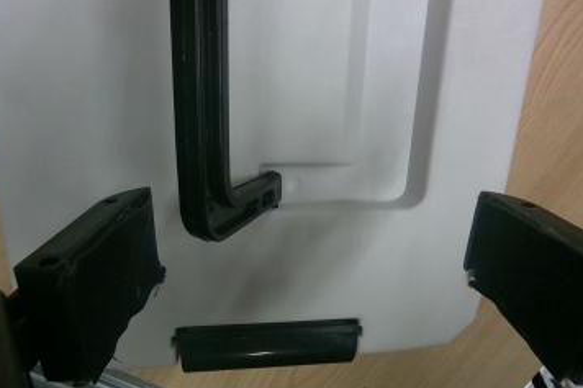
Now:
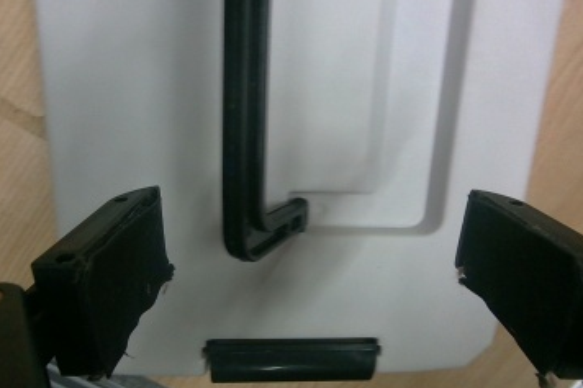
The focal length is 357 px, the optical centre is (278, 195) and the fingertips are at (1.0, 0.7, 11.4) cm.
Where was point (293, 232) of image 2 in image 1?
[265, 208]
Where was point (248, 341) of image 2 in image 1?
[220, 327]
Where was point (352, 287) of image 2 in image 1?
[332, 266]
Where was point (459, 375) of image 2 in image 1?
[442, 352]
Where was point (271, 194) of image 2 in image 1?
[236, 167]
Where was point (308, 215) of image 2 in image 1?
[282, 189]
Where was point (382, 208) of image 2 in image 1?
[361, 181]
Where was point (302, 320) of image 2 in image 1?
[278, 303]
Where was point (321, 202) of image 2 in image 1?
[296, 175]
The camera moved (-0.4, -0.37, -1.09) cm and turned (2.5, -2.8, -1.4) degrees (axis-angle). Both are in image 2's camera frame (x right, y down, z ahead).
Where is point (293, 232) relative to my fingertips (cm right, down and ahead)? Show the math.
Same point in image 1: (265, 208)
Lens distortion: small
Corrected for the turn = (265, 208) rotated by (-2.5, 2.8, 1.4) degrees = (282, 224)
Disparity in x = 282 − 293 = -11 px
Pixels from centre = 282 − 278 = 4 px
Depth = (focal length × move right − pixels from centre × move ahead) ÷ disparity = (357 × (-0.4) − 4 × (-1.09)) ÷ (-11) = (-142.8 − (-4.36)) ÷ (-11) = -138.44 ÷ (-11) = 12.6 cm
Right of the camera = (x − centre x) × depth ÷ focal length = (293 − 278) × 12.6 ÷ 357 = 0.5 cm
Down from the camera = (y − centre y) × depth ÷ focal length = (232 − 195) × 12.6 ÷ 357 = 1.3 cm
From the fingertips = (right, down, depth) − fingertips = (0.5, 1.3, 12.6) − (1.0, 0.7, 11.4) = (-0.5, 0.6, 1.2) cm
Between the fingers? maybe
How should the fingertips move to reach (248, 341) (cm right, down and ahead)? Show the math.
Same point in image 1: (220, 327)
Lens distortion: small
Corrected for the turn = (220, 327) rotated by (-2.5, 2.8, 1.4) degrees = (234, 343)
Disparity in x = 234 − 248 = -14 px
Pixels from centre = 234 − 278 = -44 px
Depth = (focal length × move right − pixels from centre × move ahead) ÷ disparity = (357 × (-0.4) − (-44) × (-1.09)) ÷ (-14) = (-142.8 − 47.96) ÷ (-14) = -190.76 ÷ (-14) = 13.6 cm
Right of the camera = (x − centre x) × depth ÷ focal length = (248 − 278) × 13.6 ÷ 357 = -1.1 cm
Down from the camera = (y − centre y) × depth ÷ focal length = (341 − 195) × 13.6 ÷ 357 = 5.6 cm
From the fingertips = (right, down, depth) − fingertips = (-1.1, 5.6, 13.6) − (1.0, 0.7, 11.4) = (-2.1, 4.9, 2.2) cm
Between the fingers? no
